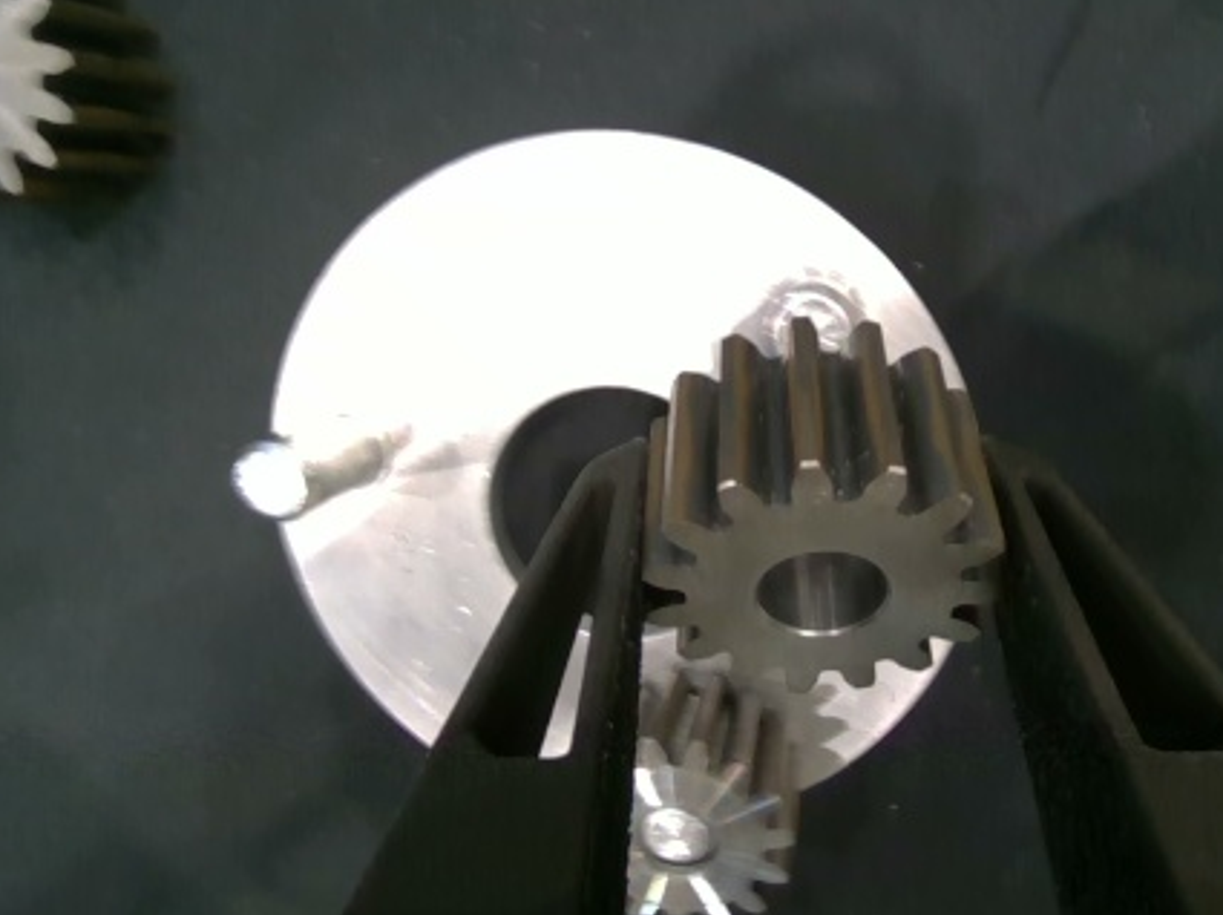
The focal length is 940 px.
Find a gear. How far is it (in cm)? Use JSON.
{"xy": [821, 513], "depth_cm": 9.8}
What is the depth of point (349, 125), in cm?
16.9
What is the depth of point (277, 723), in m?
0.21
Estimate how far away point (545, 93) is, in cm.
16.2
